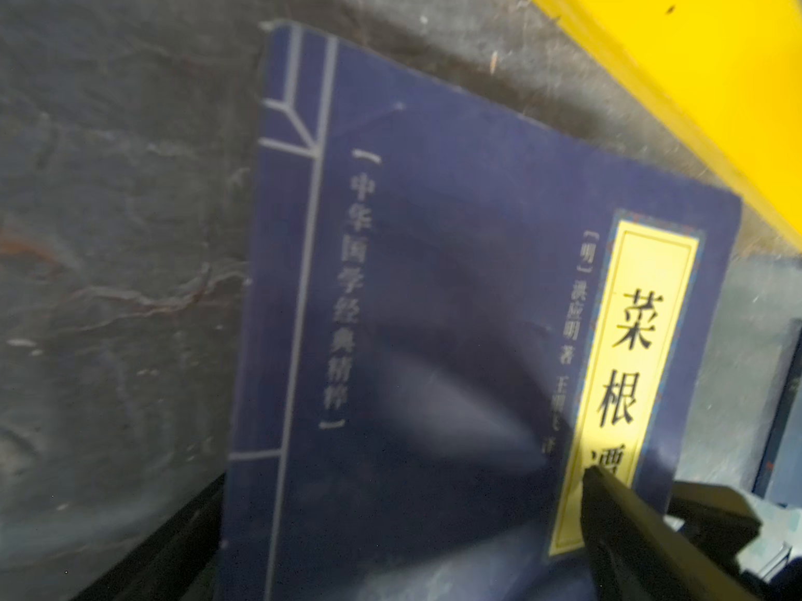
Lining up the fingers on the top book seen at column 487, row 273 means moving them 0.7 in to the right and 2.2 in up.
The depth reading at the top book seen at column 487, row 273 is 3.1 in.
